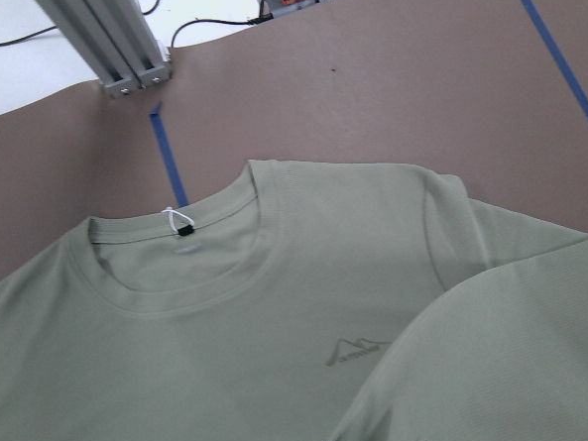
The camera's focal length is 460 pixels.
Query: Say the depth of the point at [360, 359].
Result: 39.4 cm
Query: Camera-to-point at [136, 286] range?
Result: 41.7 cm
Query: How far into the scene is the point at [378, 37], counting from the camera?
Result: 47.3 cm
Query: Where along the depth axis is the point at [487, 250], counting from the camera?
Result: 41.5 cm
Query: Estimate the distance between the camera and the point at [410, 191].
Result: 43.1 cm
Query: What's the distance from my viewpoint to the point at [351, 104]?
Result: 45.5 cm
